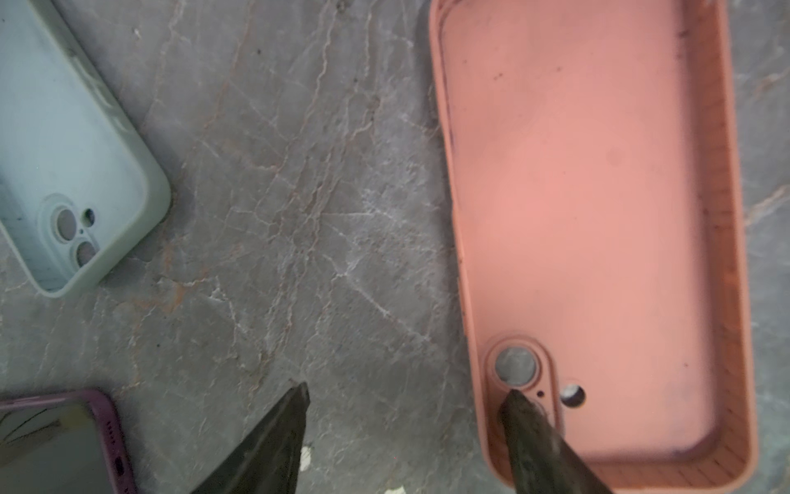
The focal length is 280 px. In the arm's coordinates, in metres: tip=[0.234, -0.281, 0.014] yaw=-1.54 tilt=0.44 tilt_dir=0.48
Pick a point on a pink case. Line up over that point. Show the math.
Pink case: at (585, 192)
Spot straight below the gripper: (407, 385)
Gap right in the image ≈ 0.057 m
Gap up in the image ≈ 0.066 m
Image right, in the arm's axes = (cos(yaw), sin(yaw)) = (cos(-1.54), sin(-1.54)) = (0.031, -1.000)
Image up, in the arm's axes = (-sin(yaw), cos(yaw)) = (1.000, 0.031)
Move = gap right × image right + gap up × image up = 0.057 × (0.031, -1.000) + 0.066 × (1.000, 0.031) = (0.068, -0.055) m
Target = tip + move = (0.234, -0.281) + (0.068, -0.055) = (0.302, -0.336) m
Length of the move = √(0.068² + (-0.055)²) = 0.087 m
Already lined up (within 0.02 m)? 0.087 ≥ 0.02, so no
